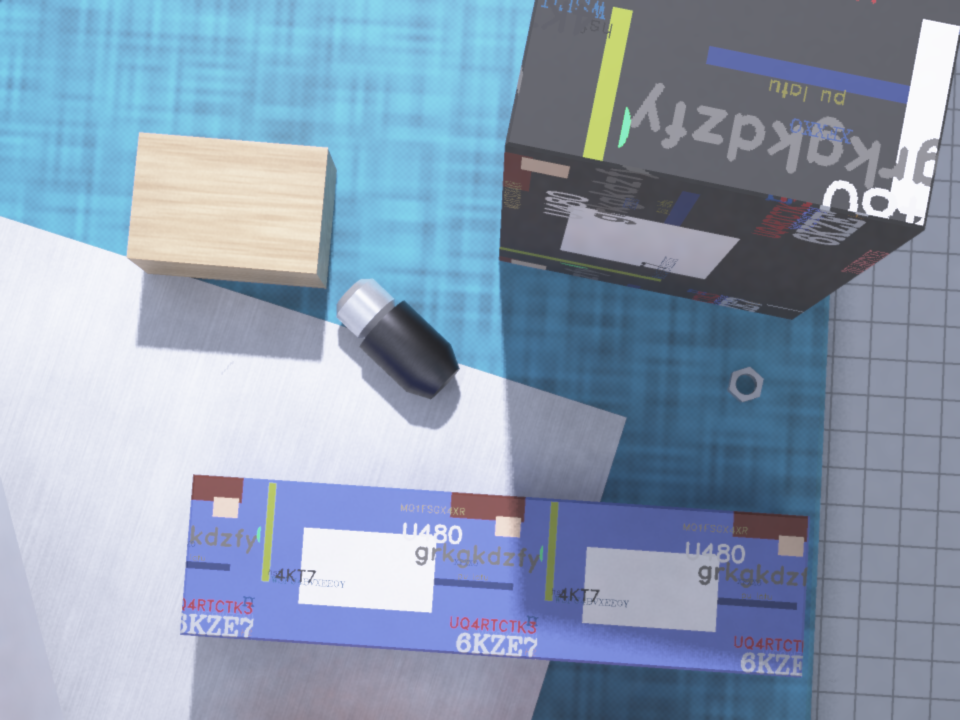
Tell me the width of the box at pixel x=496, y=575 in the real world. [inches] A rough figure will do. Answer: 2 inches.
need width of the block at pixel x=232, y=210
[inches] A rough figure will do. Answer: 2 inches.
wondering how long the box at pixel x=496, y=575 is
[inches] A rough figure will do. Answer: 7 inches.
